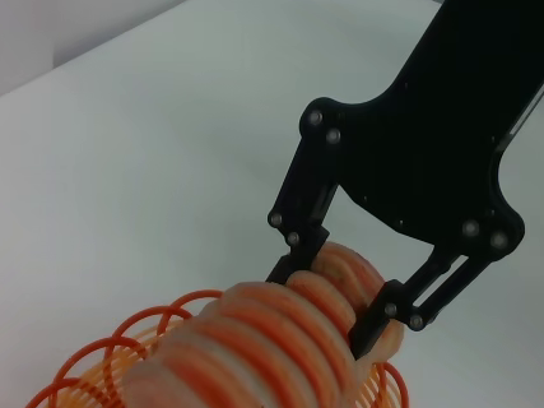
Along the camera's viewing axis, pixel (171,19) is 25.0 inches out.
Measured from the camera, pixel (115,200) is 17.8 inches away.
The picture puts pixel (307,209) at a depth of 9.8 inches.
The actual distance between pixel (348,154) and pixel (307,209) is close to 1.0 inches.
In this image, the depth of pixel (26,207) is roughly 17.0 inches.
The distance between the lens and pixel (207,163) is 19.6 inches.
